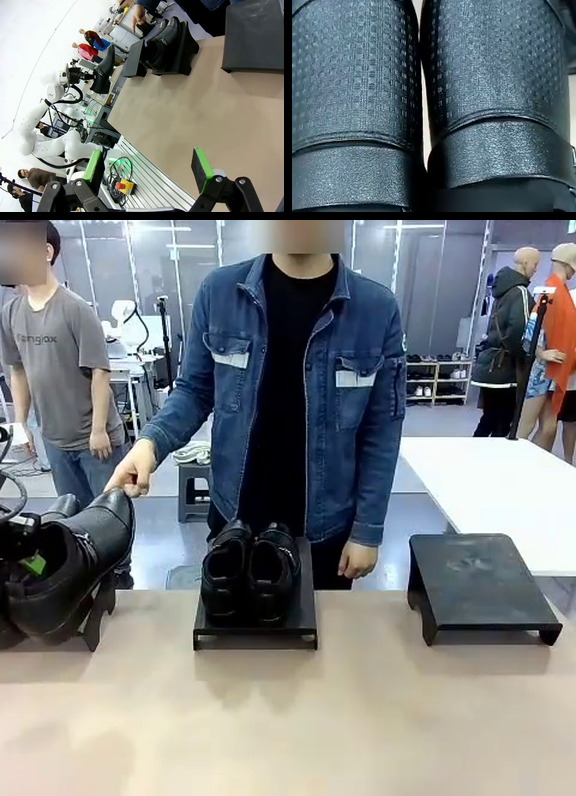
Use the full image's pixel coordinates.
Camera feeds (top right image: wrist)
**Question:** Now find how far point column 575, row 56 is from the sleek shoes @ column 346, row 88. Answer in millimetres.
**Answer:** Close to 294mm.

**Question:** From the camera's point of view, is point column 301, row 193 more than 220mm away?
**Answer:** no

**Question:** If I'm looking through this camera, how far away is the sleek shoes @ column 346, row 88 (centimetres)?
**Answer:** Roughly 12.5cm from the viewpoint.

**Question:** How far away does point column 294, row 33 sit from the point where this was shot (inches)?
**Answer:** It's about 5.4in away.

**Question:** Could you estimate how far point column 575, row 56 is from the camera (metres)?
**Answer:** It's 0.334m away.

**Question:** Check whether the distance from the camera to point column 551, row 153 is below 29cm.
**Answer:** yes

